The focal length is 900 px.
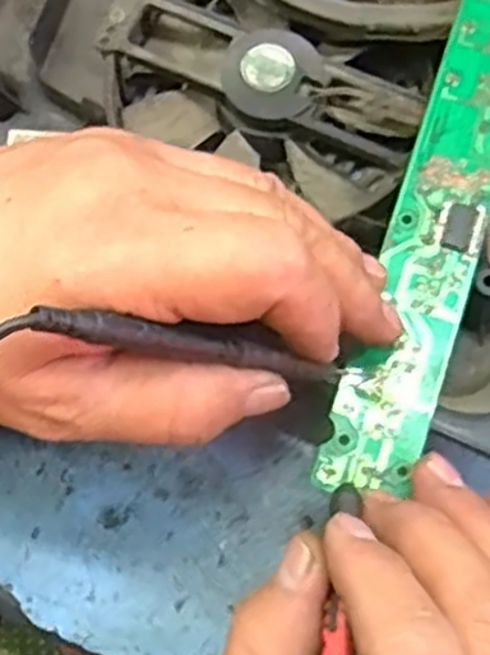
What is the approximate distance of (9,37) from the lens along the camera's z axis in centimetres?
37.4

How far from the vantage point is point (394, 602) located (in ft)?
0.691

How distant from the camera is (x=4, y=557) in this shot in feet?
1.031

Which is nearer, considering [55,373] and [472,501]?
[55,373]

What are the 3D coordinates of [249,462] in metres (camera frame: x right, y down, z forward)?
(0.002, 0.050, 0.328)

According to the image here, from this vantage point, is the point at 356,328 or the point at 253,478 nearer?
the point at 356,328

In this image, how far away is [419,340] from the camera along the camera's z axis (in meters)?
0.289

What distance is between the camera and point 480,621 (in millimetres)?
214

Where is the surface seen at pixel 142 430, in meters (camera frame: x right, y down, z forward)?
(-0.027, 0.028, 0.238)

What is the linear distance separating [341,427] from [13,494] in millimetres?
124

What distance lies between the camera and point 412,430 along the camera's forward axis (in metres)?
0.280

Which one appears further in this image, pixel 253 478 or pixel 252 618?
pixel 253 478

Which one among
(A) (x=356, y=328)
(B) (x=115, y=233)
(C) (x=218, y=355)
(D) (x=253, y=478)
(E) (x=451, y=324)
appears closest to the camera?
(B) (x=115, y=233)

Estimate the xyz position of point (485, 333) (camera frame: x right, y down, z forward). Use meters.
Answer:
(0.087, 0.003, 0.326)

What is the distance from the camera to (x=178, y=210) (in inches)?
8.76

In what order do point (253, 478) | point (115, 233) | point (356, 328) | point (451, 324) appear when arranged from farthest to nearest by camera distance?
point (253, 478) → point (451, 324) → point (356, 328) → point (115, 233)

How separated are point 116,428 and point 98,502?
92 mm

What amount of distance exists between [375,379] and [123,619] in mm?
121

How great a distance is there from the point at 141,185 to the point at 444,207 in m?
0.119

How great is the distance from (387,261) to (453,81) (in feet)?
0.228

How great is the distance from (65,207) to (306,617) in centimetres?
12.0

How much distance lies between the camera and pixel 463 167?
11.99 inches

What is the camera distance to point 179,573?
12.32 inches
